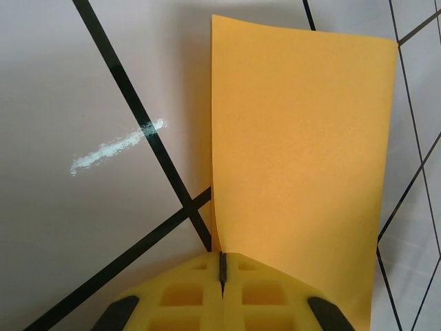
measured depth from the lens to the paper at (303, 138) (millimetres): 117
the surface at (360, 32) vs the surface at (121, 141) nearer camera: surface at (121, 141)
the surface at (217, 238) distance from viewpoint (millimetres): 94
